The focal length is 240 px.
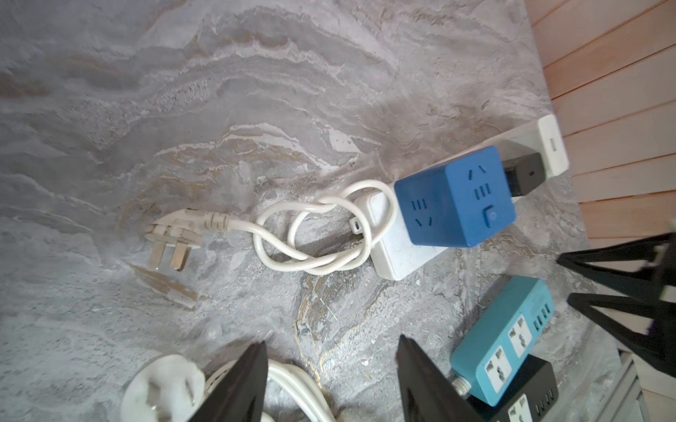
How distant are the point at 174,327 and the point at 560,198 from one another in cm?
54.6

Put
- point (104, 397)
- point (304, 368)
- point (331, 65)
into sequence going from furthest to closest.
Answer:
point (331, 65), point (304, 368), point (104, 397)

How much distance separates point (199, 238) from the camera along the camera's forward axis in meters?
0.161

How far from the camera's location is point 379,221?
20.9 centimetres

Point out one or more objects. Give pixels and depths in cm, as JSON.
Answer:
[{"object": "black plug", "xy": [523, 175], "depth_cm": 21.4}, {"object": "loose plug", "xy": [176, 237], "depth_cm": 14.9}, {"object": "blue cube adapter", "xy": [457, 196], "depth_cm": 16.7}]

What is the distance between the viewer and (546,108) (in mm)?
393

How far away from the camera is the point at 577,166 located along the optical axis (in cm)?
42.9

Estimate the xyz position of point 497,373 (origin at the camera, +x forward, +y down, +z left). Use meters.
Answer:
(0.252, 0.158, -0.177)

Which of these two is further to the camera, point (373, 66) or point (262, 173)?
point (373, 66)

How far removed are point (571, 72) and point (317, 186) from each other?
0.495m

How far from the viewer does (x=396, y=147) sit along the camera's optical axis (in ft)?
0.859

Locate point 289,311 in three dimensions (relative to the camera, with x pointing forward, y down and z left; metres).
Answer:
(0.202, 0.076, 0.036)

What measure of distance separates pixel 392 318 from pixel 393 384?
60 mm

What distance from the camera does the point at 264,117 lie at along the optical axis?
0.679 feet

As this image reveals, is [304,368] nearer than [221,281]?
No

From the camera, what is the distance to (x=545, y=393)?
282 millimetres

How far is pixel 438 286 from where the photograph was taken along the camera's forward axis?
269mm

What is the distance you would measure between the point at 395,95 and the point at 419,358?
0.851 ft
